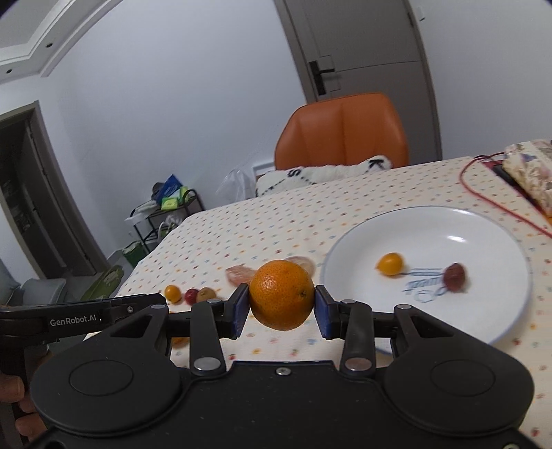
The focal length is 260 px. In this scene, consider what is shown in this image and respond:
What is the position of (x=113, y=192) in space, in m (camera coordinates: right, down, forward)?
(-1.630, -0.348, 2.076)

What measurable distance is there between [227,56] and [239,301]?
71.37 inches

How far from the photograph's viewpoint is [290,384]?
51 mm

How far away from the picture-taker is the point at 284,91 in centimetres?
153.2

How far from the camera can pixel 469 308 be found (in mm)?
181

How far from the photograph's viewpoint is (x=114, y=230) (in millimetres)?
2310

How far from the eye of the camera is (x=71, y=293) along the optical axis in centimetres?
212.4

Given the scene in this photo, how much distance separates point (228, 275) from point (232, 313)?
0.22 meters

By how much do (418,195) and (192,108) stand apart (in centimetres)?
173.6

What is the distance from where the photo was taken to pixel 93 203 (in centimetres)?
217.3

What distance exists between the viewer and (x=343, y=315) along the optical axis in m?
0.10

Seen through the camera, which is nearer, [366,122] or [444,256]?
[444,256]

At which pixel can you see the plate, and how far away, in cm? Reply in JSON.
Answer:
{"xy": [490, 321], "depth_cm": 15.2}

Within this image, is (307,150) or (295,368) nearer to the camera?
(295,368)

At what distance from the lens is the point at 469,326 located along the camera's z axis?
16.5 cm

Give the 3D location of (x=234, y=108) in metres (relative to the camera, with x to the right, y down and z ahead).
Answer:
(-0.341, -0.825, 1.625)

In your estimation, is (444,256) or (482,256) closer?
(482,256)

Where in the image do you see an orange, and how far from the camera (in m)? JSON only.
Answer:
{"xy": [282, 299], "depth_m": 0.121}

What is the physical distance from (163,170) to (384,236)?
2.02 m
